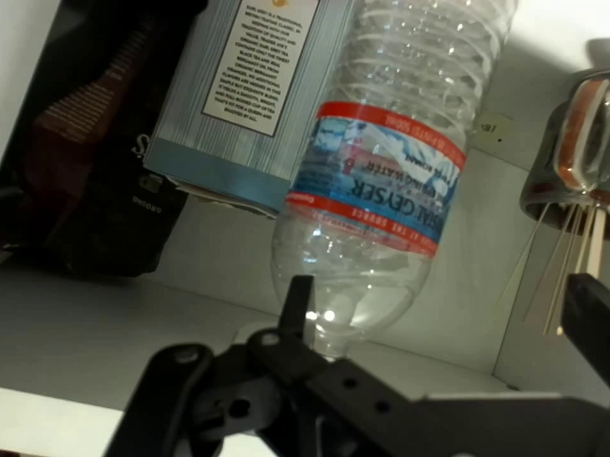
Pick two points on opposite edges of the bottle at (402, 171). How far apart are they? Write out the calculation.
Actual size ≈ 5.7 cm
Endpoints: (309, 142), (455, 189)
Size in the image = √((455 - 309)² + (189 - 142)²) = 153 px
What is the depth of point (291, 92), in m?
0.25
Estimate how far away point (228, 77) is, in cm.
24.3
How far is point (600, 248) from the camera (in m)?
0.20
